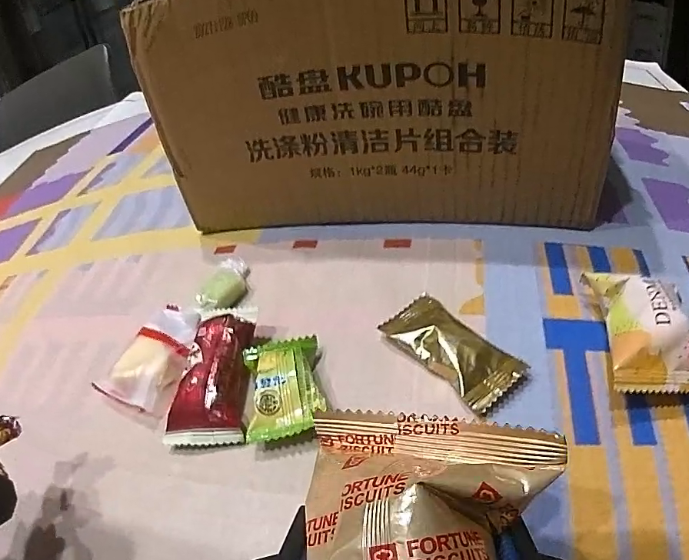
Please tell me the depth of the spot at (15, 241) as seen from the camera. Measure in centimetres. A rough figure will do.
38 centimetres
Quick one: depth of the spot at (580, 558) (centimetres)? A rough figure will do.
11 centimetres
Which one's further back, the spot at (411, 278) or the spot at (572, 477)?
The spot at (411, 278)
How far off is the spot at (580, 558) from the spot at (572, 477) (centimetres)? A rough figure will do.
3 centimetres
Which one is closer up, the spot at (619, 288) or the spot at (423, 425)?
The spot at (423, 425)
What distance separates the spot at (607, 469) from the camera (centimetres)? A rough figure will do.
14 centimetres
